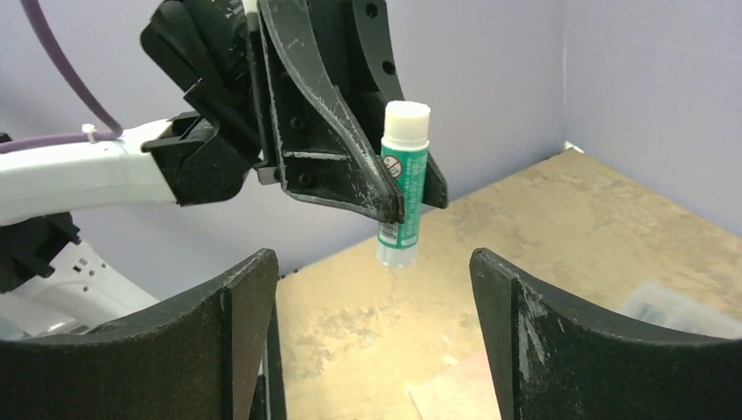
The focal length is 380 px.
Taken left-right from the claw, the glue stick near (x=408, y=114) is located 0.5 in to the right.
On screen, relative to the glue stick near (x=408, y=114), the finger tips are lower.
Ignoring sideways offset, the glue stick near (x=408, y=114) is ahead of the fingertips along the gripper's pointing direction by 1.8 in.
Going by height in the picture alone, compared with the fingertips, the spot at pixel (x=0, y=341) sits lower.
